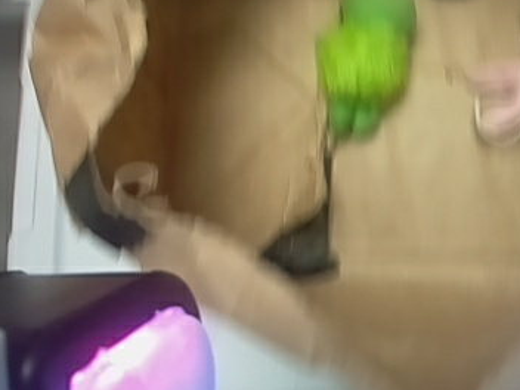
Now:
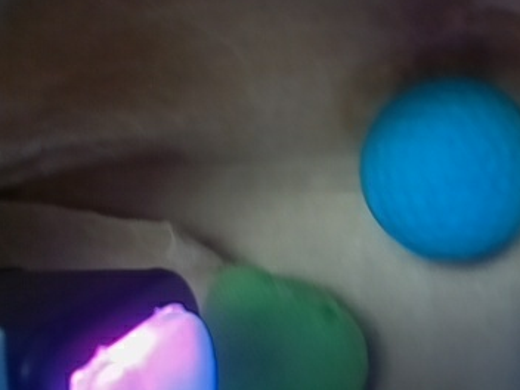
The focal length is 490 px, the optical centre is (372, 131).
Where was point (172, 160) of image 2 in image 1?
out of view
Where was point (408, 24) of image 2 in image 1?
out of view
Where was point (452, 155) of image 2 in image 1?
out of view
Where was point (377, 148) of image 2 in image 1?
out of view
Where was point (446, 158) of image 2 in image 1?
out of view
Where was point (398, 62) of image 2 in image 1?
out of view
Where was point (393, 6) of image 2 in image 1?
out of view
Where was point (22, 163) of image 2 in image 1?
out of view
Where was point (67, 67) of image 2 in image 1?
out of view
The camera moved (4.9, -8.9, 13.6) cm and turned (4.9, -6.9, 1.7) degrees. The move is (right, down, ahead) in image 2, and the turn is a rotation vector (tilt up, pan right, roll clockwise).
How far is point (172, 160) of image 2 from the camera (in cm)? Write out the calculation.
In image 1: out of view, so can't triangulate
Estimated depth ≈ 13.8 cm
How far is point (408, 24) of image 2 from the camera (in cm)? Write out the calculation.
In image 1: out of view, so can't triangulate
Estimated depth ≈ 10.9 cm
